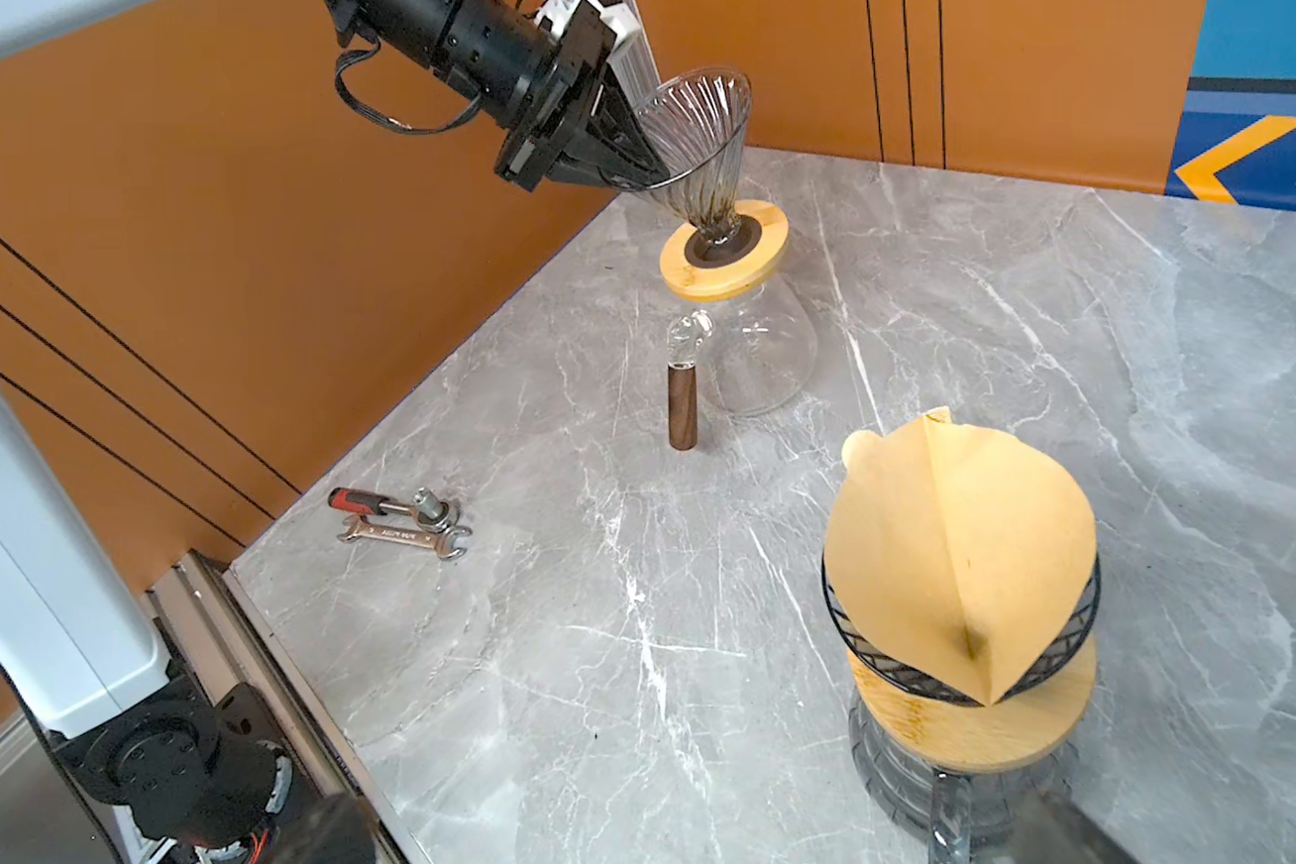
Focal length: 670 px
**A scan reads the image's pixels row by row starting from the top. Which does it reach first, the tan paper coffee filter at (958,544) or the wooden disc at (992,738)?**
the tan paper coffee filter

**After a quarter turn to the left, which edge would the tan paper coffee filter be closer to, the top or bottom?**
top

